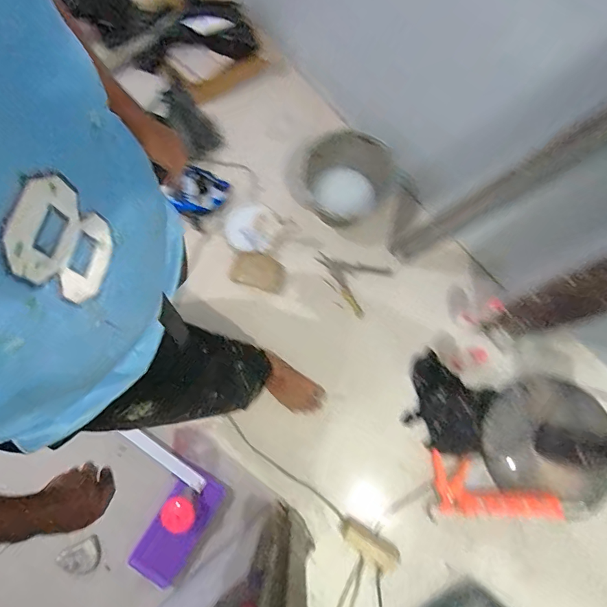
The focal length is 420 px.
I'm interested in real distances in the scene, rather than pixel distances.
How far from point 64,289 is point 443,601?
1.22 metres

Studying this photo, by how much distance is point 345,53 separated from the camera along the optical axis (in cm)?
115.0

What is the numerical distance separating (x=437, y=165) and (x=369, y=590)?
3.822 feet

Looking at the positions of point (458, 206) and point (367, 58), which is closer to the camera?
point (367, 58)

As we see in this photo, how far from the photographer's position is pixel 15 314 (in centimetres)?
22.1

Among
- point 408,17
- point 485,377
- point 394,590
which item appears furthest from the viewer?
point 485,377

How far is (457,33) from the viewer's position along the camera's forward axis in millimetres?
828

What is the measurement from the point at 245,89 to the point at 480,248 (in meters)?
0.96

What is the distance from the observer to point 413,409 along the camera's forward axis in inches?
49.01

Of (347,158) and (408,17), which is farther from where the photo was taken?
(347,158)

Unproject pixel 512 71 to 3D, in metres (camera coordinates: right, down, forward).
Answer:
(0.408, -0.452, 0.828)

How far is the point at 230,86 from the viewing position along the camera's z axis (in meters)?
1.49

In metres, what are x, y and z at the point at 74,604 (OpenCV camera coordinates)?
(-0.687, 0.904, 1.274)

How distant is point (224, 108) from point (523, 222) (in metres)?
1.04

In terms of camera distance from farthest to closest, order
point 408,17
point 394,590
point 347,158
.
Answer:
point 347,158 > point 394,590 > point 408,17

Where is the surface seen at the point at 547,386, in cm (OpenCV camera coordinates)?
(68.2, 23.3, 118.7)

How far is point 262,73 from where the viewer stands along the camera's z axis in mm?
1496

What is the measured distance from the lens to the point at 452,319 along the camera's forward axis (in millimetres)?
1298

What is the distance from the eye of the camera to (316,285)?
4.396 ft

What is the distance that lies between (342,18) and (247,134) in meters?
0.52

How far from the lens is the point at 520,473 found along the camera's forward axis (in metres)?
1.16

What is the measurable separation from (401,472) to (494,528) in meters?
0.26

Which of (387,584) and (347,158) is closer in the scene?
(387,584)
